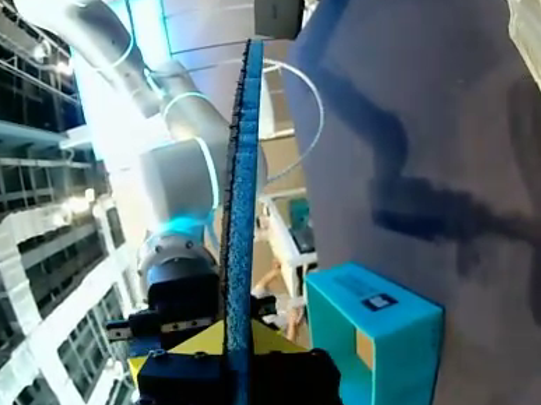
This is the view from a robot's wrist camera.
distance camera to the point at (119,300) ... 6.09 m
the point at (485,280) depth from viewpoint ... 0.31 m
the point at (7,264) → the point at (417,180) length ... 5.05 m
range to the point at (422,151) ... 0.41 m
